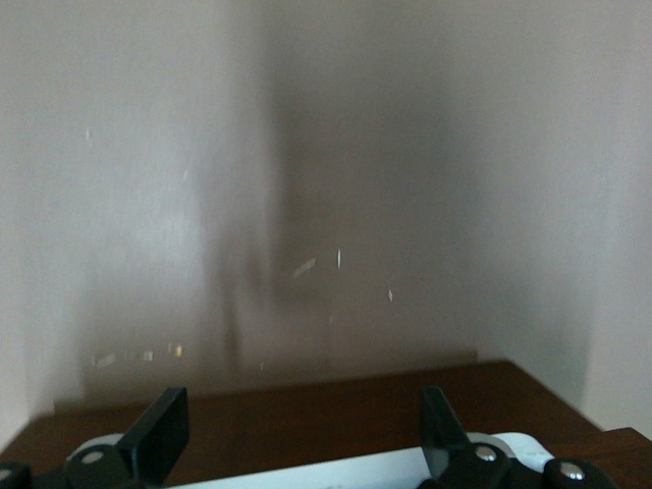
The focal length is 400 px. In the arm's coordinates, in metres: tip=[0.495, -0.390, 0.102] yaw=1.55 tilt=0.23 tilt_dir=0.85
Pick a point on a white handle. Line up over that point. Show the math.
White handle: pixel (336, 472)
Spot straight below the gripper: (285, 304)
Error right in the picture ≈ 0.013 m
Error up in the picture ≈ -0.040 m
Picture right, in the arm's axes = (cos(yaw), sin(yaw)) = (cos(1.55), sin(1.55)) = (0.021, 1.000)
Picture up, in the arm's axes = (-sin(yaw), cos(yaw)) = (-1.000, 0.021)
Move = error right × picture right + error up × picture up = 0.013 × (0.021, 1.000) + (-0.040) × (-1.000, 0.021) = (0.040, 0.012) m
Target = tip + move = (0.495, -0.390) + (0.040, 0.012) = (0.535, -0.378) m
Length of the move = √(0.040² + 0.012²) = 0.042 m
Lined up already (within 0.02 m)? 0.042 ≥ 0.02, so no
